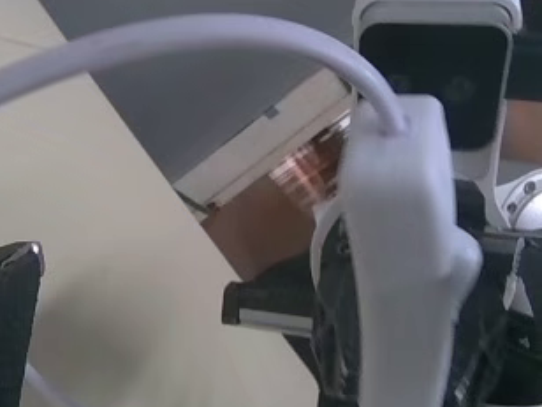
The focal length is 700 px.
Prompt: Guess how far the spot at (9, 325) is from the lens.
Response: Roughly 3.4 in.

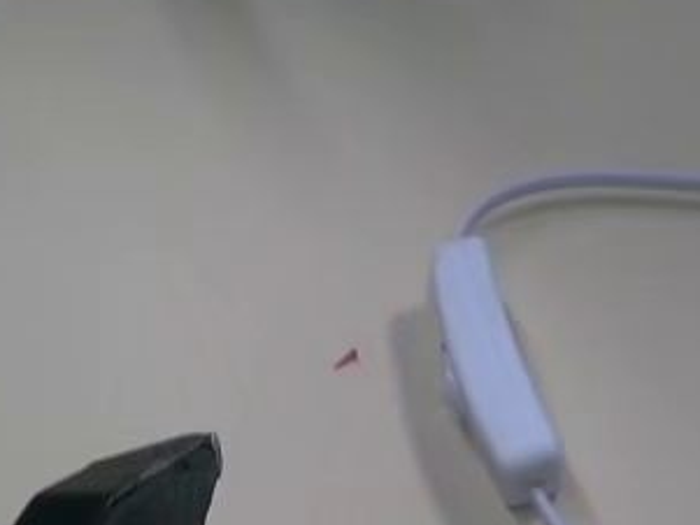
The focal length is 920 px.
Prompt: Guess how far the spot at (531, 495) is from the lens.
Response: Roughly 7.7 in.

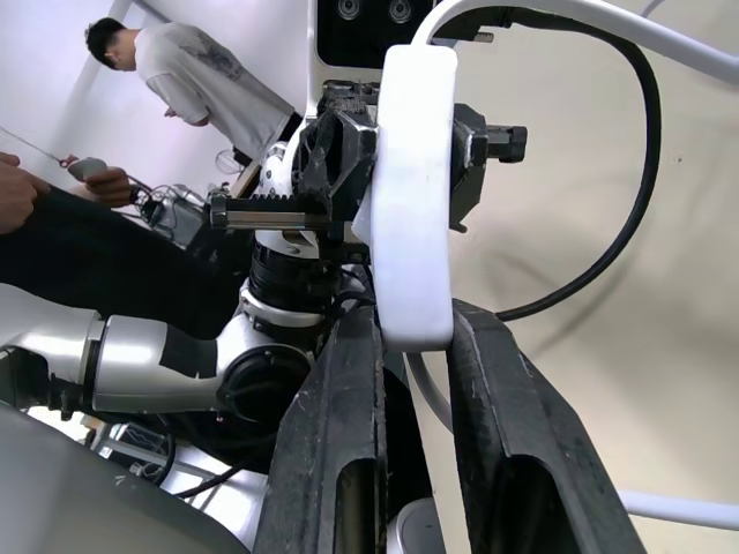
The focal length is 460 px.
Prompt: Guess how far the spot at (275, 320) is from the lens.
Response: Roughly 12.9 in.

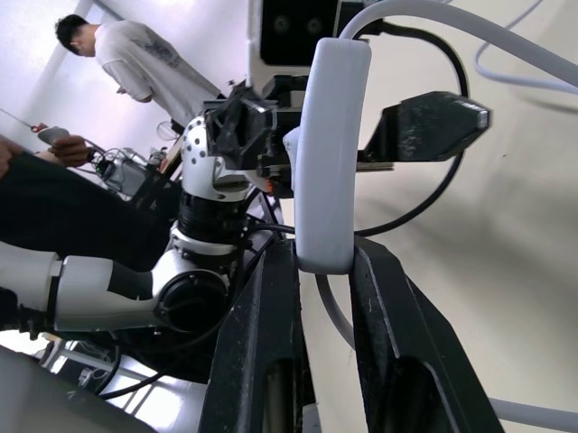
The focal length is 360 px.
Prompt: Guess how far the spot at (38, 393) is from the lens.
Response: Roughly 11.1 in.

